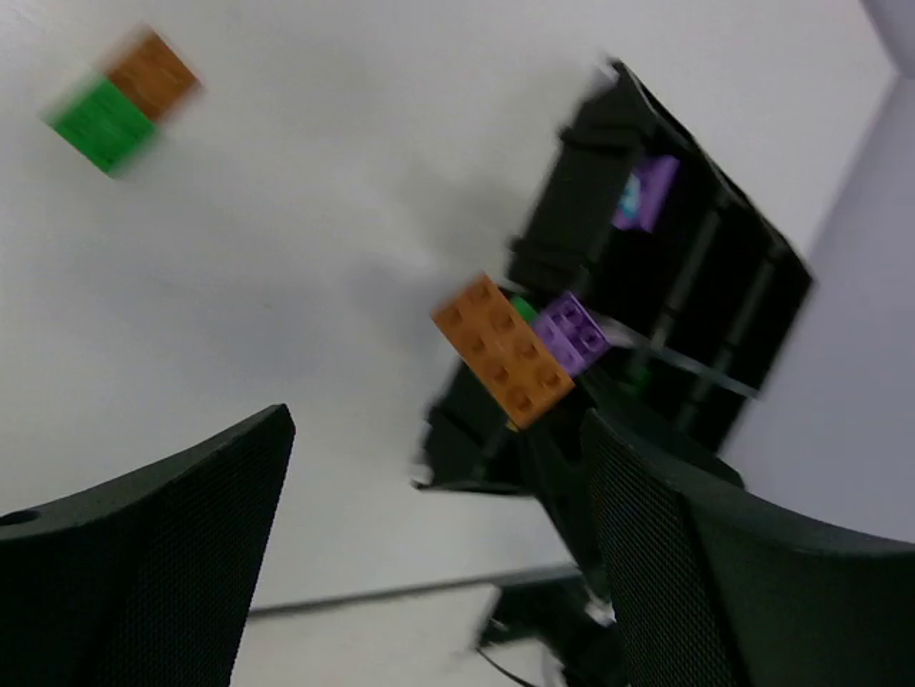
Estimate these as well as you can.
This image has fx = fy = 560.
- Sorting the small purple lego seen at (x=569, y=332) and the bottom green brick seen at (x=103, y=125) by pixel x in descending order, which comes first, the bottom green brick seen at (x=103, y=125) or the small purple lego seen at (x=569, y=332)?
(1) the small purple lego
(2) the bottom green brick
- 1
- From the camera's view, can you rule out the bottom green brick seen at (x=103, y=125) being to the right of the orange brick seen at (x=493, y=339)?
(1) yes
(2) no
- 1
